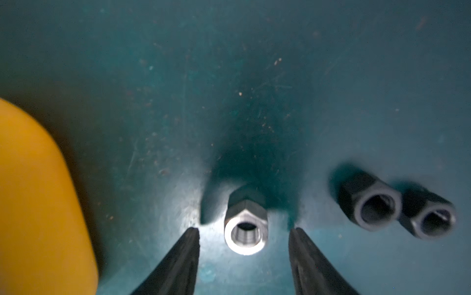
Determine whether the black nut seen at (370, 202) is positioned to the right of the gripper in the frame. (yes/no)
Yes.
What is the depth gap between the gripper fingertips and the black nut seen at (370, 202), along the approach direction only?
0.3 inches.
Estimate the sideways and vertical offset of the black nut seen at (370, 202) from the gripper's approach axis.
2.9 inches to the right / 0.8 inches up.
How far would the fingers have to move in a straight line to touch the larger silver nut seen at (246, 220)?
0.6 inches.
